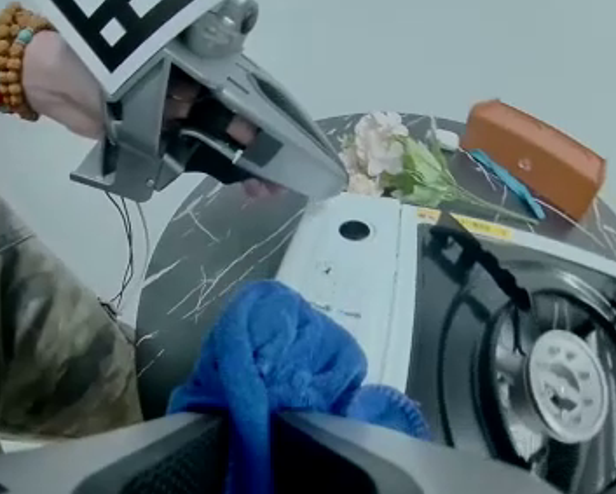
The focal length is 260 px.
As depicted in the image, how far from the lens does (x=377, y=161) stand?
0.315 metres

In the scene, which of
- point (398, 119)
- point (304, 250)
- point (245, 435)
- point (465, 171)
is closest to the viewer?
point (245, 435)

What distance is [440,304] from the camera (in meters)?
0.153

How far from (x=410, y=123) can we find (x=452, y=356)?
547 millimetres

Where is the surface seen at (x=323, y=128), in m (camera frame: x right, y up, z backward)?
(0.037, 0.242, -0.532)

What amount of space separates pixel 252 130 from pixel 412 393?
0.155 meters

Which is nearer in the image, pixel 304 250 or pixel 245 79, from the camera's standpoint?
pixel 245 79

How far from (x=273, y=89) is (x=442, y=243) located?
0.514 ft

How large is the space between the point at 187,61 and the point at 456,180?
41.1 cm

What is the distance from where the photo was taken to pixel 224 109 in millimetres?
124

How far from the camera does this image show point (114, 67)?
87mm

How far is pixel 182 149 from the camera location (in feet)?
0.466

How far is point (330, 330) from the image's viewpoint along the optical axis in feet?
0.395

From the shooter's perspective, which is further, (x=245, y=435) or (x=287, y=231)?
(x=287, y=231)

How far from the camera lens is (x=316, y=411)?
9.8 cm

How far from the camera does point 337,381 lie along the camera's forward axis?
0.358 feet

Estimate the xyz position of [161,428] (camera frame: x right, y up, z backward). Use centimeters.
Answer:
(-4.8, -6.1, -6.7)

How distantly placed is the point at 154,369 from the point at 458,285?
0.839 feet

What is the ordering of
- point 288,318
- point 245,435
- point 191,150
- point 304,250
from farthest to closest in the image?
point 304,250, point 191,150, point 288,318, point 245,435

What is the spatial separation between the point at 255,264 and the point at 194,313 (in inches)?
3.35

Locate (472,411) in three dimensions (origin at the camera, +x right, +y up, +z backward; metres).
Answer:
(0.086, -0.078, -0.111)

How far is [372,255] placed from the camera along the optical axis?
18.0 centimetres

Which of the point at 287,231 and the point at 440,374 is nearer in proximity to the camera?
the point at 440,374
